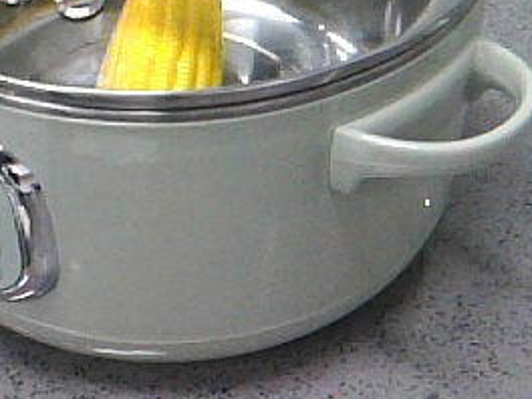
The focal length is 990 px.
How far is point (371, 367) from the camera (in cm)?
39.4
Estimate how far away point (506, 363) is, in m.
0.393
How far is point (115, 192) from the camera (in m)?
0.311
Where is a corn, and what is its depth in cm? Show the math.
Pixel: (164, 21)
Endpoints: (119, 17), (222, 17)
Size in the image = 222 − 119 = 103 px
Real size ≈ 4.5 cm
Depth = focal length × real size ÷ size in the image = 990 × 4.5 ÷ 103 = 43.3 cm
